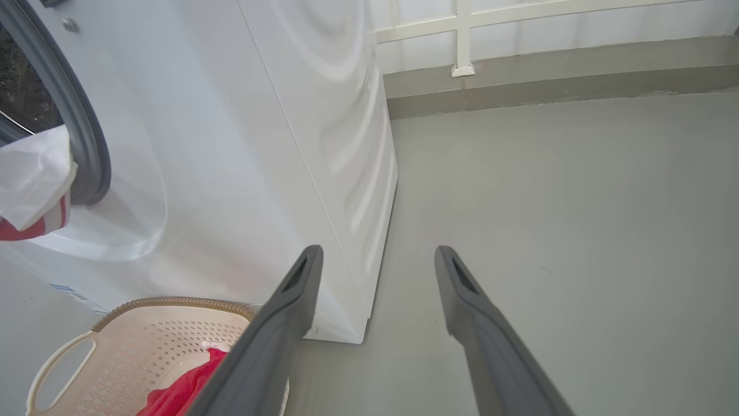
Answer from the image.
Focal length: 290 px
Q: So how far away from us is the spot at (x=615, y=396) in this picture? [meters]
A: 0.350 metres
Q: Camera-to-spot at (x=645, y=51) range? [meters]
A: 0.867 metres
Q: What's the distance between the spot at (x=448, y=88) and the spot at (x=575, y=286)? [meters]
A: 0.751 metres
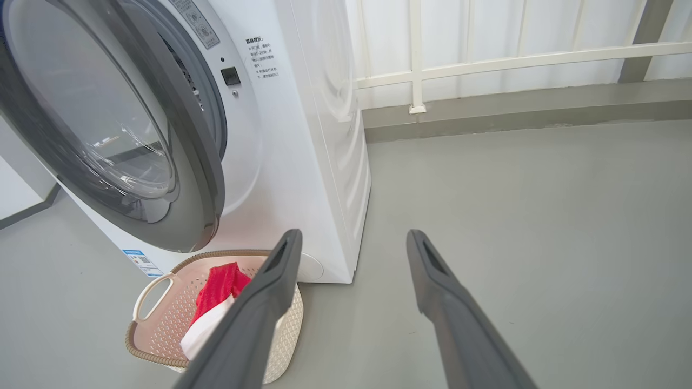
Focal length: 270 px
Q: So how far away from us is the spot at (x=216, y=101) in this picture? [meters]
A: 0.402 metres
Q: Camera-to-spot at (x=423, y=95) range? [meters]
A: 1.350 metres
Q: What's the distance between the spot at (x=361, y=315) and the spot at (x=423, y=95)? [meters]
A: 1.190 metres
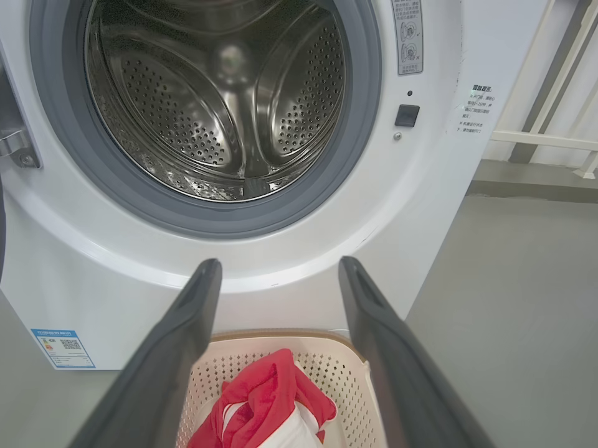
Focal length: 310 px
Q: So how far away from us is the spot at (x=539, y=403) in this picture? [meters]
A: 0.635 metres
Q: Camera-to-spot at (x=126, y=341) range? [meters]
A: 0.457 metres
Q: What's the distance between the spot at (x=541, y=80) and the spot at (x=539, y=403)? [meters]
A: 1.277 metres
